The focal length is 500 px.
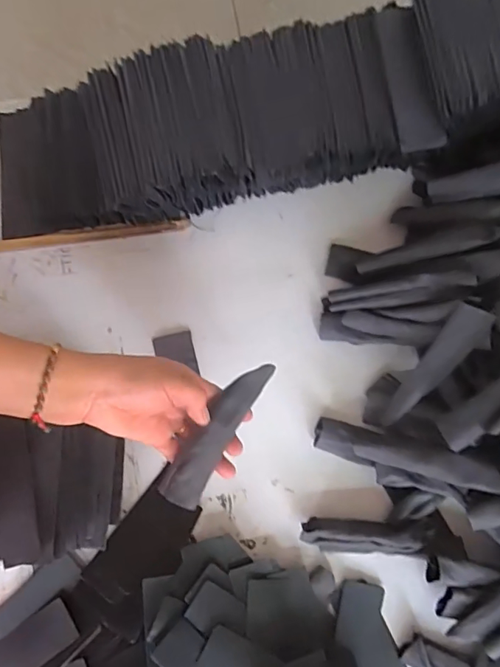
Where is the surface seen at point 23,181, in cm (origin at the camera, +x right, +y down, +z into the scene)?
(-27.2, -18.0, 60.8)

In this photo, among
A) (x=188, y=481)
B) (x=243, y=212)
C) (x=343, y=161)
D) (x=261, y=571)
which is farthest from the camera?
(x=243, y=212)

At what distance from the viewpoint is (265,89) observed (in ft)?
1.88

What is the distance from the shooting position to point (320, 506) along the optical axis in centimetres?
54.6

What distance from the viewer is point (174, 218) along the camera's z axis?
0.61 metres

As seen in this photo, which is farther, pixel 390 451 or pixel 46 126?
pixel 46 126

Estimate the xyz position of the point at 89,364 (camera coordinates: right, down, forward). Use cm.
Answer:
(-12.7, 2.5, 39.3)

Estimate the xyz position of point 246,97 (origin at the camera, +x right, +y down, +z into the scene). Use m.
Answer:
(-0.005, -0.254, 0.572)

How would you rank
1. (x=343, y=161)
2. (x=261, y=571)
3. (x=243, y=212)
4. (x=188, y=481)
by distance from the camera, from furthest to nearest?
1. (x=243, y=212)
2. (x=343, y=161)
3. (x=261, y=571)
4. (x=188, y=481)

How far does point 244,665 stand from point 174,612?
88 millimetres

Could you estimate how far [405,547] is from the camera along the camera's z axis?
0.50 metres

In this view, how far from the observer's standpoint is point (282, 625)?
494mm

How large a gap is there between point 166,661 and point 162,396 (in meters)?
0.28

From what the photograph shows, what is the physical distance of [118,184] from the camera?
540 mm

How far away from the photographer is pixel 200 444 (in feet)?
1.42

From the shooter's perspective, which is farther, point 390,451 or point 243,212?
point 243,212

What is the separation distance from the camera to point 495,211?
1.757 feet

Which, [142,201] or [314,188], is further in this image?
[314,188]

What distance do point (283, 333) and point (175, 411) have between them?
7.70 inches

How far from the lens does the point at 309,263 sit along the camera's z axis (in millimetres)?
620

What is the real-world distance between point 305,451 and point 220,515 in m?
0.12

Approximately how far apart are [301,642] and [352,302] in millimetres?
359

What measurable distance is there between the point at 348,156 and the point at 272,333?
0.21 m
